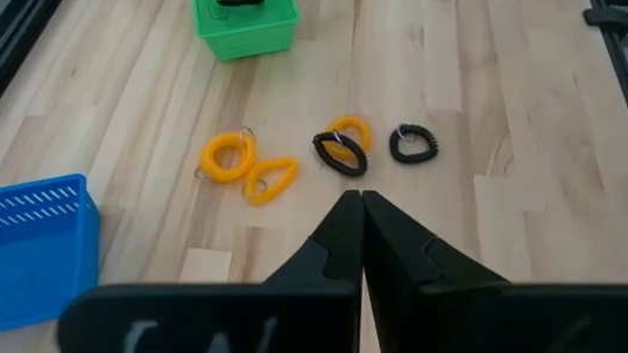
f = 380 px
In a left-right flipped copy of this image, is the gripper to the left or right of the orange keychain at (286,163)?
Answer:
left
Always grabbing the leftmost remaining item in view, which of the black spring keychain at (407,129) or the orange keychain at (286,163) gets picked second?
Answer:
the black spring keychain
